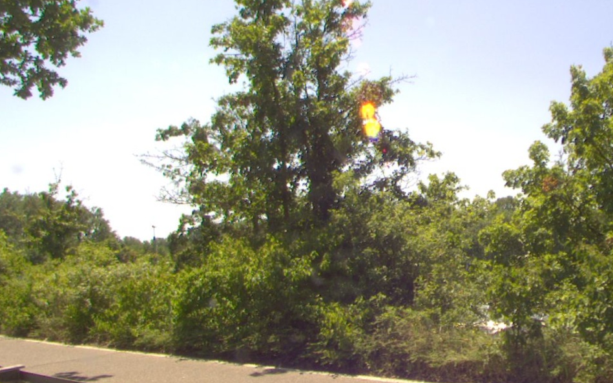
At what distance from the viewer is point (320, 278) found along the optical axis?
8.20 metres

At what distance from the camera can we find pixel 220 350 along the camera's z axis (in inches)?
345

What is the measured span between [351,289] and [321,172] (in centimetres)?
317

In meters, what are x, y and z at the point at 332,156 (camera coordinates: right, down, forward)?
(0.47, -0.55, 10.79)

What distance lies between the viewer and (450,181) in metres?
10.5

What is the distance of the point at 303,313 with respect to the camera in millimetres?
7823

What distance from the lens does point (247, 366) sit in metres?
7.93

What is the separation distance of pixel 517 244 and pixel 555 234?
0.53m

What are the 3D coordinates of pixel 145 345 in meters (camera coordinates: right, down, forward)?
(-2.44, 2.30, 10.10)

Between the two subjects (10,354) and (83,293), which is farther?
(83,293)

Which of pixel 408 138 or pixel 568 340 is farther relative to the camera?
pixel 408 138

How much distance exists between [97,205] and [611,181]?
20.4 m

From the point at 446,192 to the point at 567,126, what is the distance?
2.38m

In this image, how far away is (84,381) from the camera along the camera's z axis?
305 inches

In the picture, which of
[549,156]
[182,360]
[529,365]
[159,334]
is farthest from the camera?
[159,334]

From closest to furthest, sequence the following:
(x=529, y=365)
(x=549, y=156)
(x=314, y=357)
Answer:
(x=529, y=365) → (x=314, y=357) → (x=549, y=156)

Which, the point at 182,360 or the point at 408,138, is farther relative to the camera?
the point at 408,138

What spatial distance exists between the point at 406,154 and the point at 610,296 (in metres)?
5.15

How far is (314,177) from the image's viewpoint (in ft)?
36.8

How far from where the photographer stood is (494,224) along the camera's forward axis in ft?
28.6

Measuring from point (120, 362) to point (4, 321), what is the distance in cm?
574

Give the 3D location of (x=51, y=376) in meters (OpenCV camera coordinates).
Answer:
(-3.13, 2.23, 8.31)

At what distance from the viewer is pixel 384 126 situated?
10.9 meters
